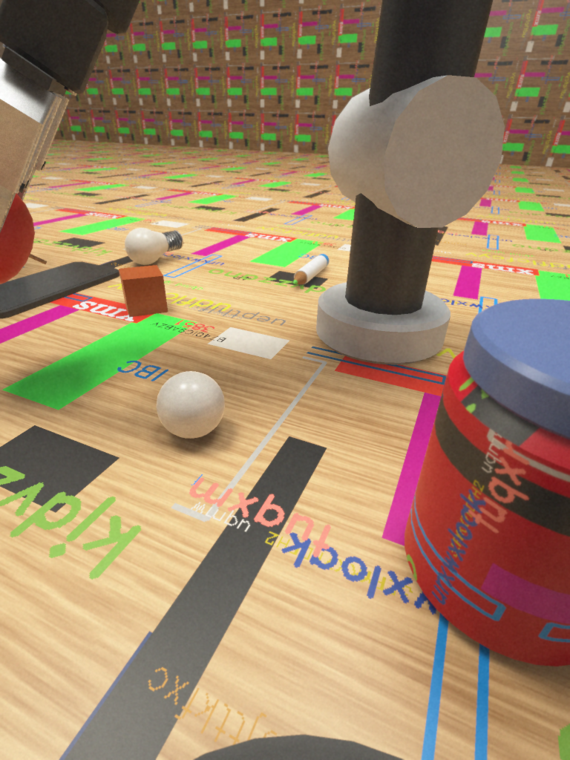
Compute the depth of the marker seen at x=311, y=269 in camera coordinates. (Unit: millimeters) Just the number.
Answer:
500
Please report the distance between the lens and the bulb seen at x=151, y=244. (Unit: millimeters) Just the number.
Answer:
523
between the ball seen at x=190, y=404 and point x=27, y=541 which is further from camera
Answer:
ball seen at x=190, y=404
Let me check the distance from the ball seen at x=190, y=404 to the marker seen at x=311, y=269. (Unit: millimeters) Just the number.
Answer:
321
